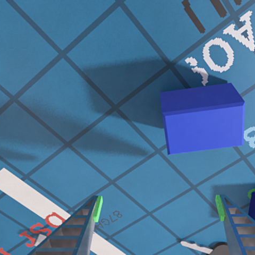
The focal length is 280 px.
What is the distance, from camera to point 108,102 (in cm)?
16.6

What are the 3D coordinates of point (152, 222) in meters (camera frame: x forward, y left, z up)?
(0.216, -0.020, -0.075)

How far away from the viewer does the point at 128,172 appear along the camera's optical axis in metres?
0.192

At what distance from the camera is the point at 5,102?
0.560ft

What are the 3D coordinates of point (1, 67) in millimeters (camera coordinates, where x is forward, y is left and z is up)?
(160, 68, 33)

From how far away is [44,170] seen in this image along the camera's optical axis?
19.5 centimetres

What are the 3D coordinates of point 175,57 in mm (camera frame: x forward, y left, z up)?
(150, -26, 39)

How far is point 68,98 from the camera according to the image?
16.7 cm

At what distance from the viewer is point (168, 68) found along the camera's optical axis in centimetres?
15.3

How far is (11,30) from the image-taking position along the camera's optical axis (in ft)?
0.490

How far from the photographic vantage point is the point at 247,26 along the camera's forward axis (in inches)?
5.45

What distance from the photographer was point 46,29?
0.484 ft
